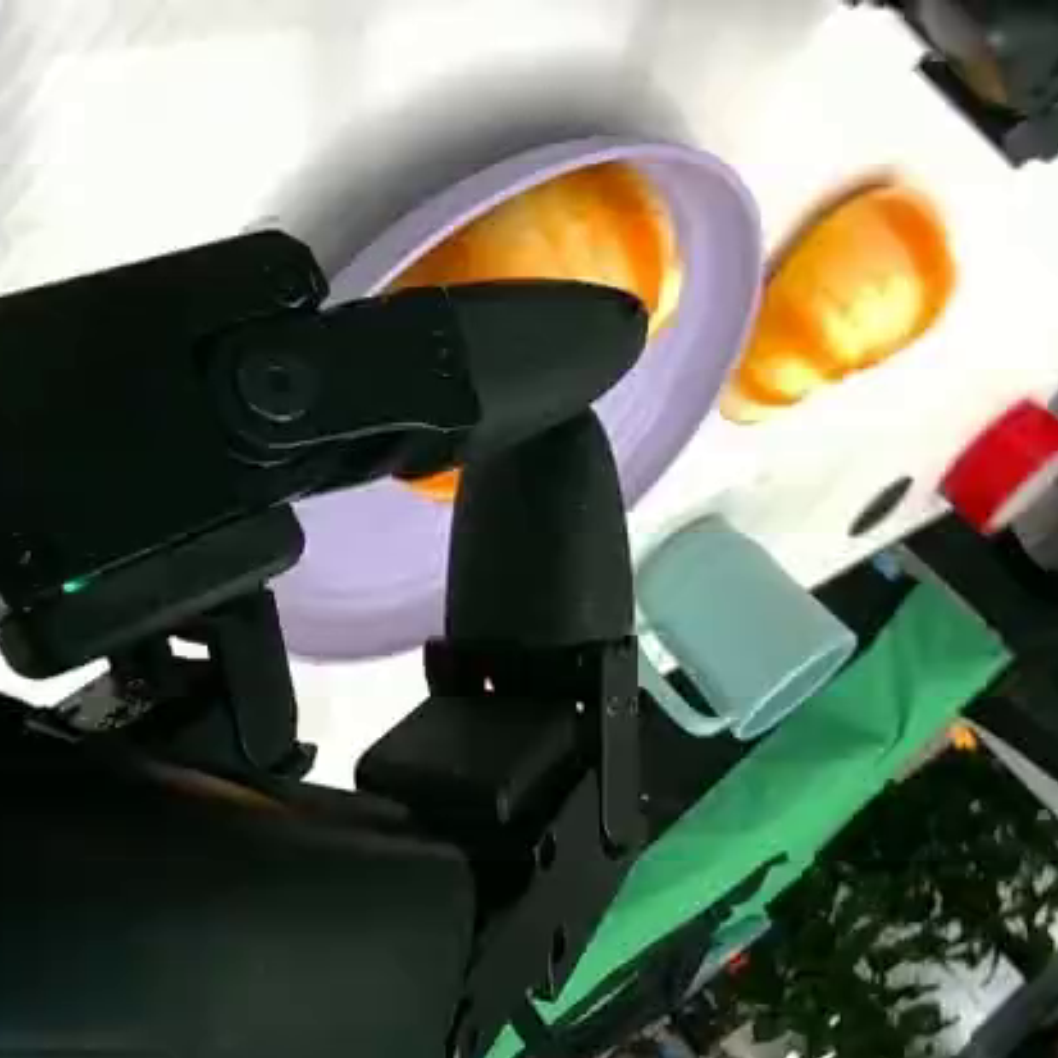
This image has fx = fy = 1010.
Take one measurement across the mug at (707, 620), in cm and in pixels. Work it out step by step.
Real span ≈ 11.6 cm
Edge pixels: (646, 558), (796, 709)
Apparent span = sqrt((796 - 646)^2 + (709 - 558)^2) = 213 px
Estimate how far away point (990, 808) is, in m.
4.124
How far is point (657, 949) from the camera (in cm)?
107.9
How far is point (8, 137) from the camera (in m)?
0.181
